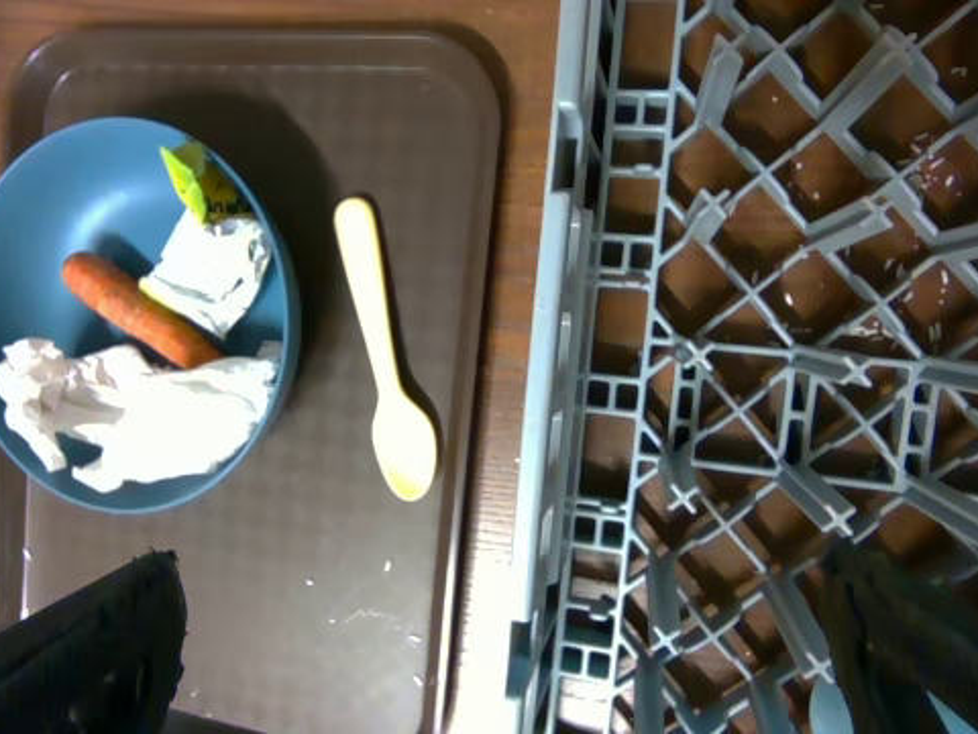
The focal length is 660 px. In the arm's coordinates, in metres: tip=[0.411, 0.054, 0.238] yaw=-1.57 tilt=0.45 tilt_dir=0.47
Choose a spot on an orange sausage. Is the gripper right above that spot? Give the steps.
Orange sausage: at (102, 286)
Going straight down, the gripper lands at: (594, 422)
Gap right in the picture ≈ -0.263 m
Gap up in the picture ≈ 0.068 m
Picture right, in the arm's axes = (cos(yaw), sin(yaw)) = (cos(-1.57), sin(-1.57)) = (0.001, -1.000)
Picture up, in the arm's axes = (-sin(yaw), cos(yaw)) = (1.000, 0.001)
Move = gap right × picture right + gap up × picture up = -0.263 × (0.001, -1.000) + 0.068 × (1.000, 0.001) = (0.068, 0.263) m
Target = tip + move = (0.411, 0.054) + (0.068, 0.263) = (0.479, 0.317) m
Distance to move = √(0.068² + 0.263²) = 0.272 m
Lined up (within 0.02 m)? 0.272 ≥ 0.02, so no
